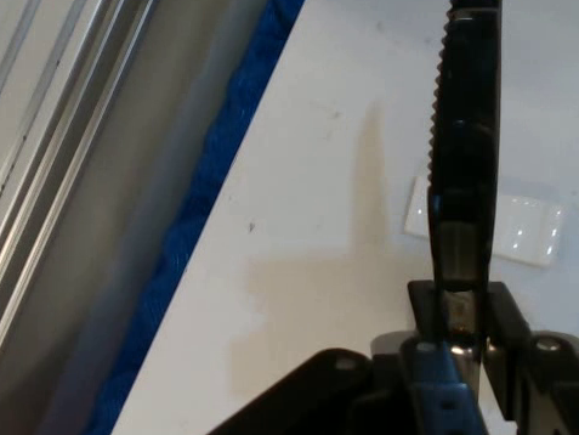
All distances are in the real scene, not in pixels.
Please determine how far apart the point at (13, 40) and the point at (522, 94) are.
Around 31.9 centimetres.
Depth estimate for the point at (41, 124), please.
Around 47.0 centimetres.
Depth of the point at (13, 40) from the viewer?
Estimated at 48.1 centimetres.
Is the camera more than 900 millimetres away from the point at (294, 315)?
Nope
